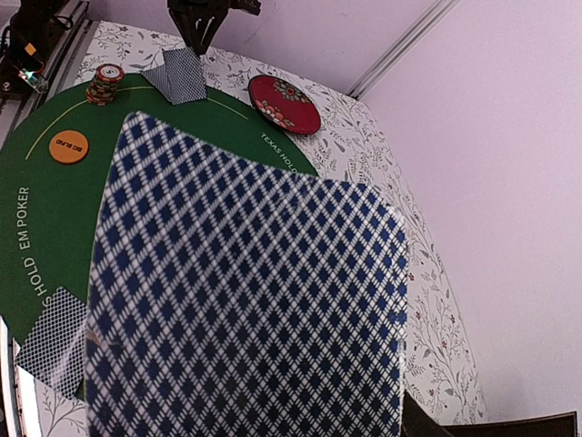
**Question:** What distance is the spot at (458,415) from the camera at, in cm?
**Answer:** 42.3 centimeters

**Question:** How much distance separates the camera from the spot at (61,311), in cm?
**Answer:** 21.1 centimeters

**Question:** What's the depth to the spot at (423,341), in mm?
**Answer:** 462 millimeters

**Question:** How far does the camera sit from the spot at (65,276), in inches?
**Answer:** 9.1 inches

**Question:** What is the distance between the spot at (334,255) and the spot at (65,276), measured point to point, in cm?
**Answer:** 28.1 centimeters

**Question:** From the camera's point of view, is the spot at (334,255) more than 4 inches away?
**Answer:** no

